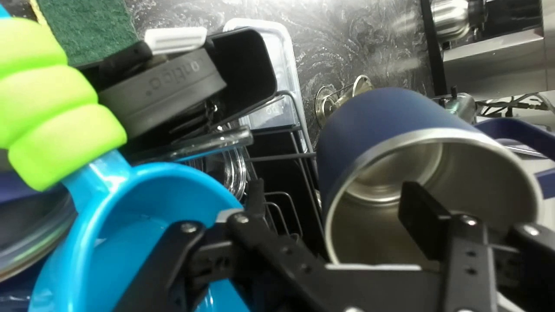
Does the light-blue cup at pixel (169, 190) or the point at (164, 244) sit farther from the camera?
the light-blue cup at pixel (169, 190)
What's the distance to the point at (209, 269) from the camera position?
roughly 4in
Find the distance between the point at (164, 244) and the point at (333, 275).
roughly 2in
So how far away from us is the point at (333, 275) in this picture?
roughly 3in
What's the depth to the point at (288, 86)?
roughly 22in
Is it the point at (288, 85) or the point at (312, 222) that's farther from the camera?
the point at (288, 85)
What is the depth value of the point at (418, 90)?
roughly 46in
